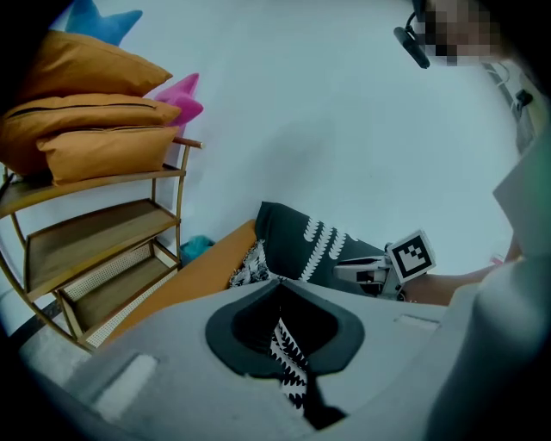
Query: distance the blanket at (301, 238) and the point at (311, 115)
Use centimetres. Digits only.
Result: 52.0
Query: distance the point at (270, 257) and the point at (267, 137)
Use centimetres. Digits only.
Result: 52.4
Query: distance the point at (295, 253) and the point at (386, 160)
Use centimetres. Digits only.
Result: 56.7
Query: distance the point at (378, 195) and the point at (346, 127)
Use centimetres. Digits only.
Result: 31.6
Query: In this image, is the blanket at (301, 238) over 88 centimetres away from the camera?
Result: no
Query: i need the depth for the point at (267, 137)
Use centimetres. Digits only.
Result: 51.0
